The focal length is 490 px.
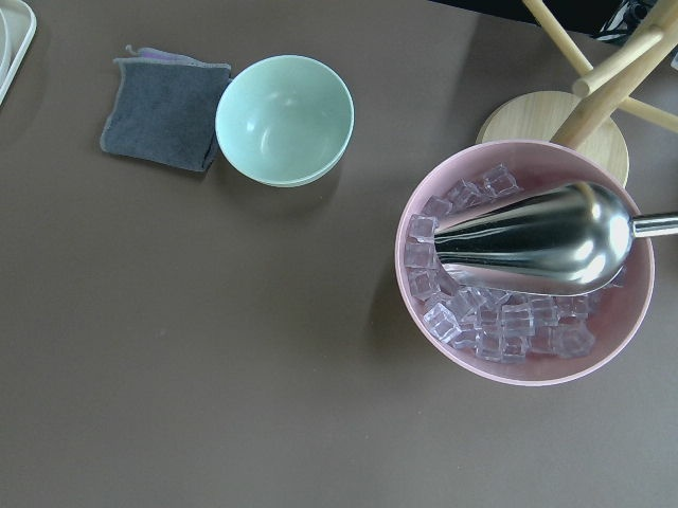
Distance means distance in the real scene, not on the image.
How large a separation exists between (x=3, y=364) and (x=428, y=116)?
507 millimetres

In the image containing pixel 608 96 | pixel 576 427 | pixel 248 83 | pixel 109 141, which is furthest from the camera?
pixel 109 141

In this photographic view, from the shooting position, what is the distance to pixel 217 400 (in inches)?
18.63

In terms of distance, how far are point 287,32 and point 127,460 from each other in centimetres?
47.9

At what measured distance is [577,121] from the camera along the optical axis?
39.8 cm

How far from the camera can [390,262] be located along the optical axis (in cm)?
48.9

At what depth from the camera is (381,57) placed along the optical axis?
53.8cm

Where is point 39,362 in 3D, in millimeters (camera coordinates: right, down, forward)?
(-304, 111, 494)

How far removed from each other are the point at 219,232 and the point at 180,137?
0.375 feet

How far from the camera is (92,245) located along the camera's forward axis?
517mm

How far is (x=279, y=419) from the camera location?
46.5 cm

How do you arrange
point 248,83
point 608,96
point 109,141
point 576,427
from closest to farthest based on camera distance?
point 608,96, point 576,427, point 248,83, point 109,141

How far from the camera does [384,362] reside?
1.539ft

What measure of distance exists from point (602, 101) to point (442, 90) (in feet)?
0.64

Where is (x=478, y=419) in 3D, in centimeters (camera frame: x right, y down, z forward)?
(12.7, 15.5, 45.2)

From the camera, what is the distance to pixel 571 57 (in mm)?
366

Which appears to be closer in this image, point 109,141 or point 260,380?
point 260,380

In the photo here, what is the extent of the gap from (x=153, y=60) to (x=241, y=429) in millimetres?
406

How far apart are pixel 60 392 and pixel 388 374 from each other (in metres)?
0.33

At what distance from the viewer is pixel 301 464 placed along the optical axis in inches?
17.91

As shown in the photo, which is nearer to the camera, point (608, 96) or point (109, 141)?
point (608, 96)

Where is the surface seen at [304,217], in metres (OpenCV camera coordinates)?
(-0.037, -0.036, 0.506)

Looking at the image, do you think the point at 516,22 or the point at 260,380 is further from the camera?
the point at 516,22
